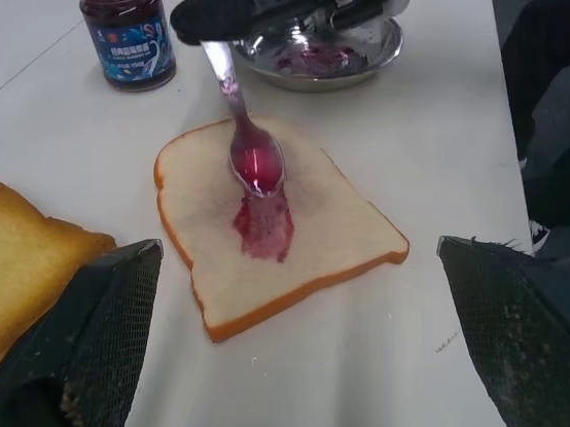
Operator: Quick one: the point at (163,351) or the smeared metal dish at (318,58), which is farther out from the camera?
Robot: smeared metal dish at (318,58)
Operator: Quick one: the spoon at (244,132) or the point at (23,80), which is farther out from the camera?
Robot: point at (23,80)
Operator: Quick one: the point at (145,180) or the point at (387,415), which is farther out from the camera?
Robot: point at (145,180)
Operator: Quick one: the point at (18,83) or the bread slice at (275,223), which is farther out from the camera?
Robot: point at (18,83)
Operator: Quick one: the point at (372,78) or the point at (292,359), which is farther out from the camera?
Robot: point at (372,78)
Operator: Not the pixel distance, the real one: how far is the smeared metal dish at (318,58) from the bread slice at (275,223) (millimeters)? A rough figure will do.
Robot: 184
